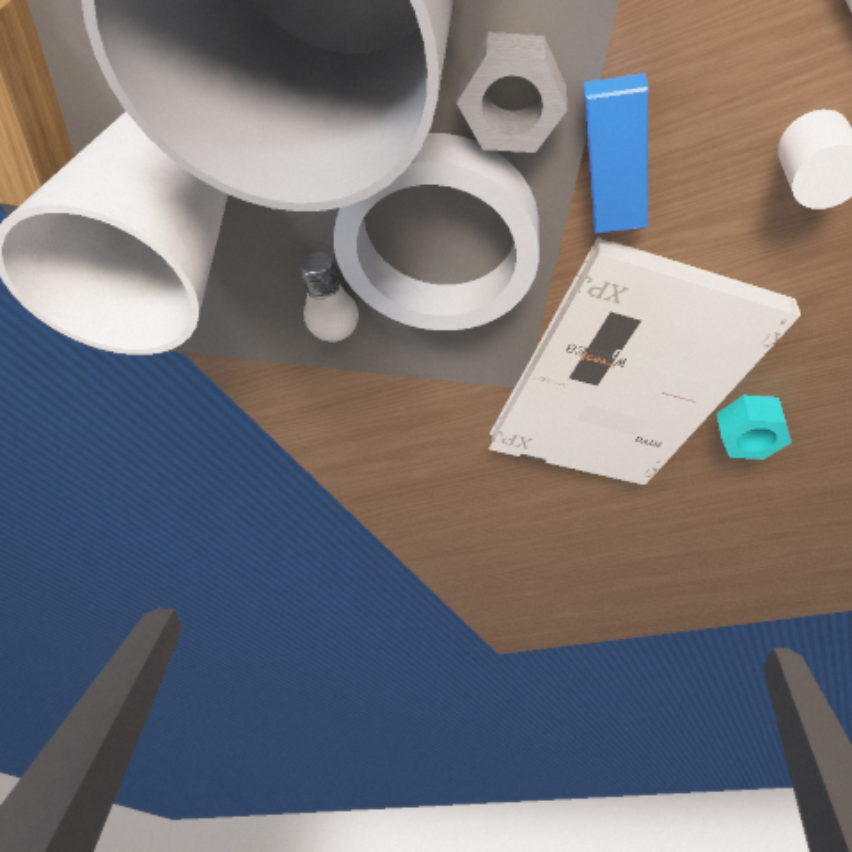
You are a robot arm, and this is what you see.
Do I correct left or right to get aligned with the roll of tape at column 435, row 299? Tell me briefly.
Left!

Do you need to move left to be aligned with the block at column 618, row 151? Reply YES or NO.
NO.

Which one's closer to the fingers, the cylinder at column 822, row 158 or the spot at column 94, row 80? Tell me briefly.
closer: the cylinder at column 822, row 158

